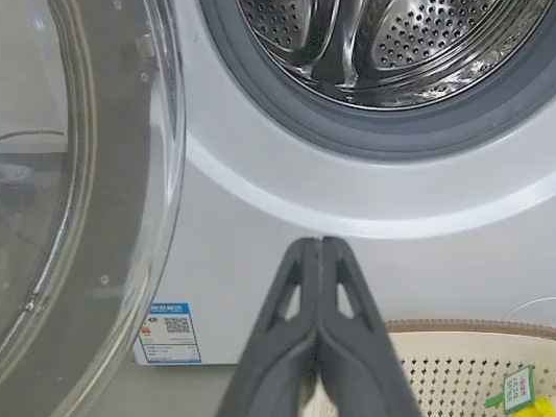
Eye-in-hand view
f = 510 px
### Does the gap between the lens and point (x=453, y=185) exceed 30 cm? Write 1 for yes and 0 for no.
1

### Can you tell how far point (x=389, y=209) is from the camera?
50.8 cm

### How far is point (x=460, y=98) from me, looking through this camera?
47.4 cm

### what is distance of point (x=512, y=133) to the camera
45.4 cm

### Between point (x=484, y=344) and point (x=219, y=321), which is further from where the shot was taken?
Point (x=219, y=321)

### What's the range from the camera to point (x=263, y=132)?
47.3 cm

### Could you tell me how far apart point (x=484, y=344) and point (x=389, y=209) really are?
18.0 cm

